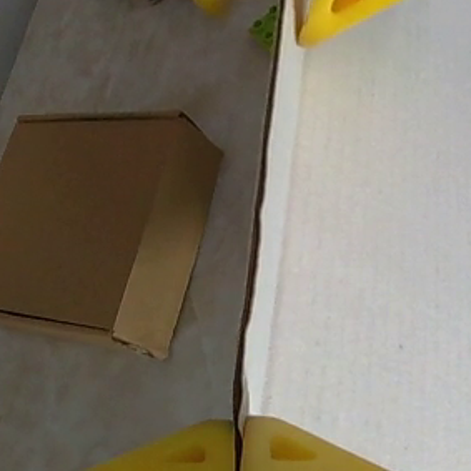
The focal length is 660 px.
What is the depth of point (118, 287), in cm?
38.6
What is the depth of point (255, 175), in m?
0.441
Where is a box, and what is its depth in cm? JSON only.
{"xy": [82, 248], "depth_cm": 41.3}
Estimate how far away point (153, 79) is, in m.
0.525
